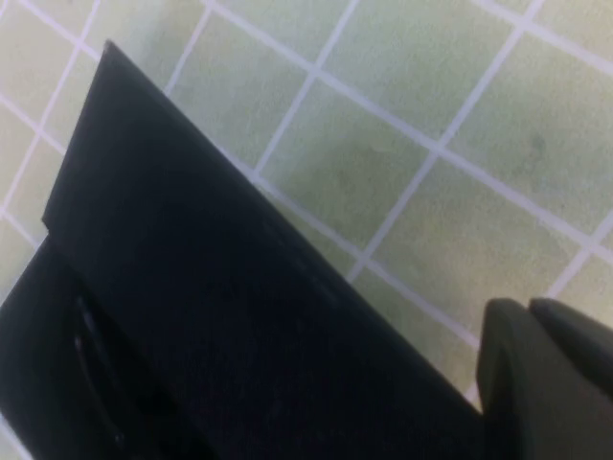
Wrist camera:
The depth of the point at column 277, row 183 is 20.1 cm.
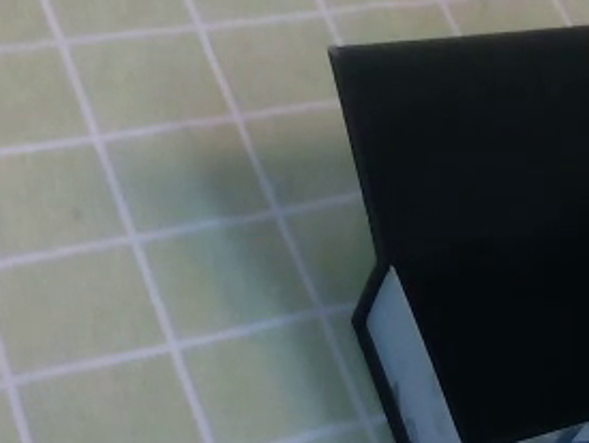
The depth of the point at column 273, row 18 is 47.1 cm.
